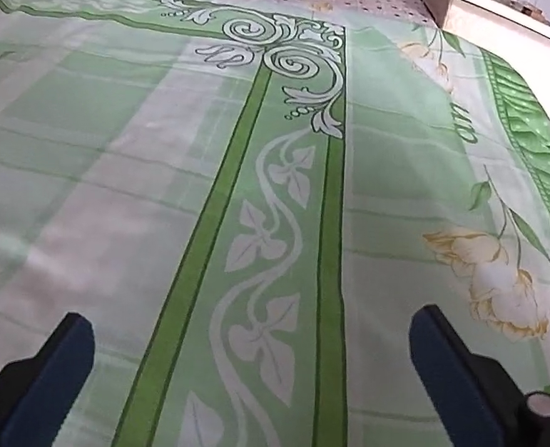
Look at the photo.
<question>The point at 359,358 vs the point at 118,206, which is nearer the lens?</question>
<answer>The point at 359,358.</answer>
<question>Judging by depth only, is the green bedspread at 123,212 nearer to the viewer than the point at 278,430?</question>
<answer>No.</answer>
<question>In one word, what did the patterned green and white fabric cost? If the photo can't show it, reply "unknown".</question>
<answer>Unknown</answer>
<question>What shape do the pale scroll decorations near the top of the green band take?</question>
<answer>They curl into rounded spirals.</answer>
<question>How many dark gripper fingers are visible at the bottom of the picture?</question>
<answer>Two gripper fingers</answer>
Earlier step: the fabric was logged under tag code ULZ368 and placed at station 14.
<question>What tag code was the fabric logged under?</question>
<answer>Tag code ULZ368</answer>
